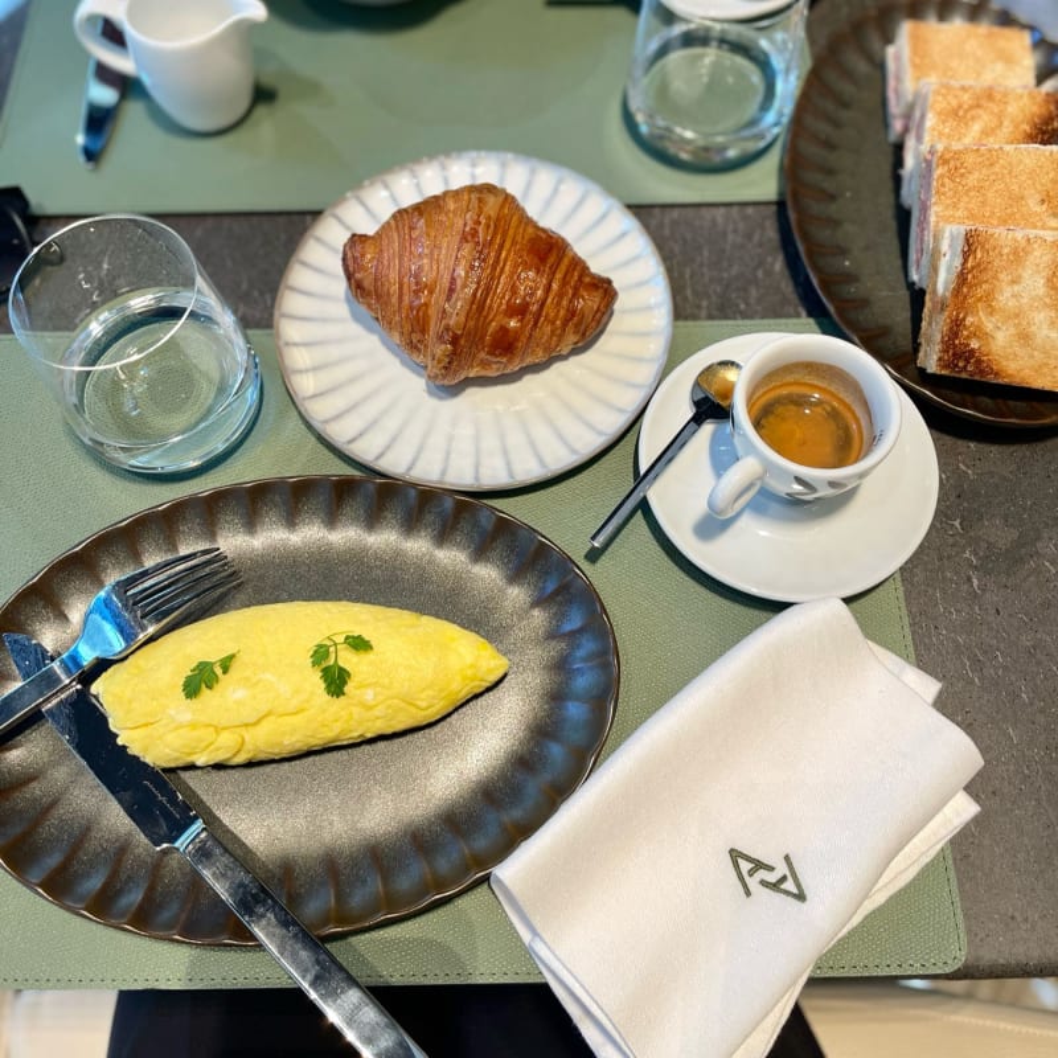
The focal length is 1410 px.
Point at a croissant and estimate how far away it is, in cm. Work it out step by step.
Location: (476, 284)
Edges: (341, 258), (609, 314)
Span in the image = √((609 − 341)² + (314 − 258)²) = 274 px
True span ≈ 11.3 cm
Depth = focal length × true span ÷ span in the image = 1410 × 11.3 ÷ 274 = 58.1 cm
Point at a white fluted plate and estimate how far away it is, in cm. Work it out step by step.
Location: (474, 409)
Edges: (279, 361), (668, 318)
Span in the image = √((668 − 279)² + (361 − 318)²) = 391 px
True span ≈ 16.9 cm
Depth = focal length × true span ÷ span in the image = 1410 × 16.9 ÷ 391 = 60.9 cm
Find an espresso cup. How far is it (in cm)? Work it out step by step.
Location: (807, 422)
Edges: (708, 505), (877, 361)
Span in the image = √((877 − 708)² + (505 − 361)²) = 222 px
True span ≈ 8.7 cm
Depth = focal length × true span ÷ span in the image = 1410 × 8.7 ÷ 222 = 55.3 cm
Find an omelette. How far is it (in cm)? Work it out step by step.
Location: (292, 681)
Edges: (106, 705), (499, 653)
Span in the image = √((499 − 106)² + (705 − 653)²) = 396 px
True span ≈ 15.1 cm
Depth = focal length × true span ÷ span in the image = 1410 × 15.1 ÷ 396 = 53.8 cm
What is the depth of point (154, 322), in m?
0.621
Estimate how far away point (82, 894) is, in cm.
51.5
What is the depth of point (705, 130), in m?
0.683
